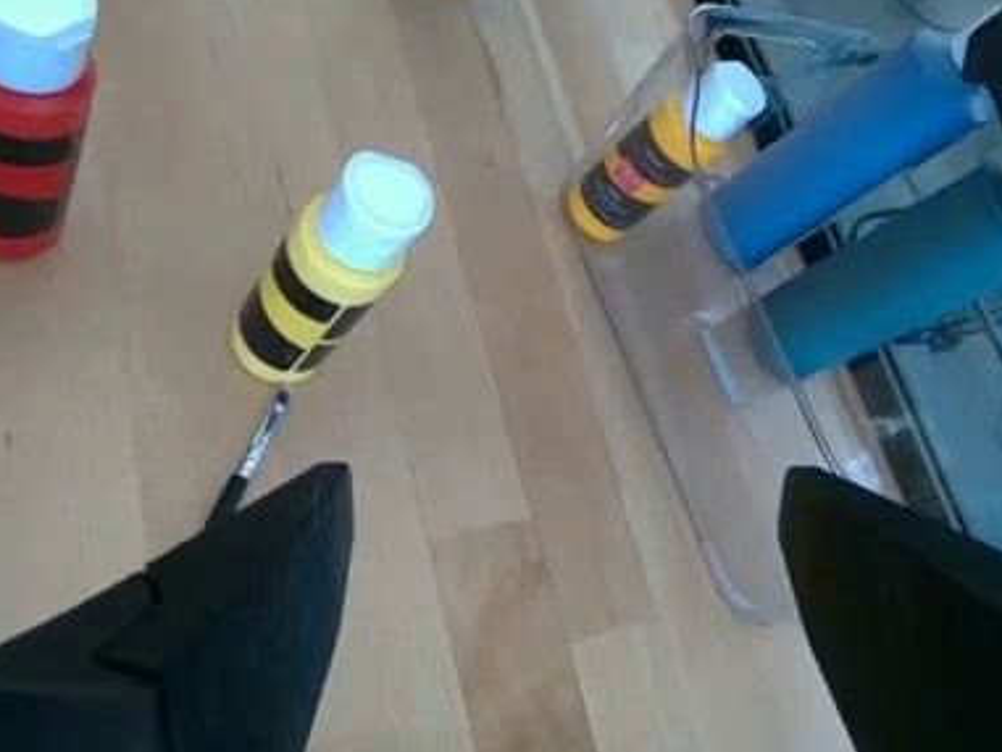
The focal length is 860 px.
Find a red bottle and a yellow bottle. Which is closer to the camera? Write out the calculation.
Red bottle: at (22, 69), depth ~ 20.3 cm
Yellow bottle: at (337, 261), depth ~ 23.9 cm
Comparison: 20.3 < 23.9
Closer to the camera: red bottle
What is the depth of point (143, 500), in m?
0.260
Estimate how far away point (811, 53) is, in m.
0.422
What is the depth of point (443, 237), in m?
0.366
